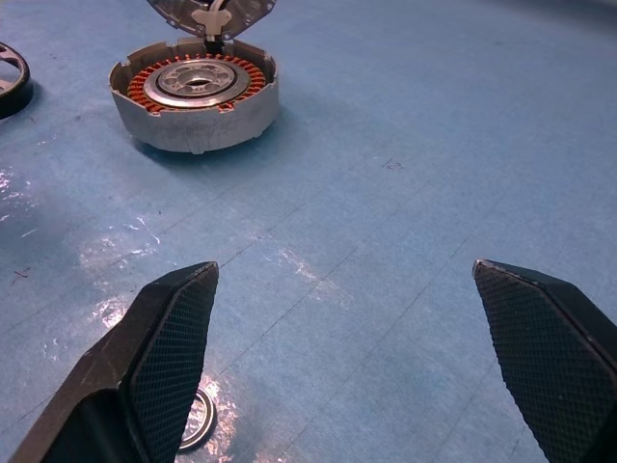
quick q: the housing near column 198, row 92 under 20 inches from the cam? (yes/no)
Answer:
yes
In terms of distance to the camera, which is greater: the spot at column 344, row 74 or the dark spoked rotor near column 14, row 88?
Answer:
the spot at column 344, row 74
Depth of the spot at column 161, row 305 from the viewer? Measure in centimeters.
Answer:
7.2 centimeters
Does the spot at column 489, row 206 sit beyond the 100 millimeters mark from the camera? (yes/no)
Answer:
yes
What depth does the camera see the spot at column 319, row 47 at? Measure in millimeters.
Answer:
338 millimeters
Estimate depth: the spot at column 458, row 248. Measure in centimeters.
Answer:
18.8 centimeters
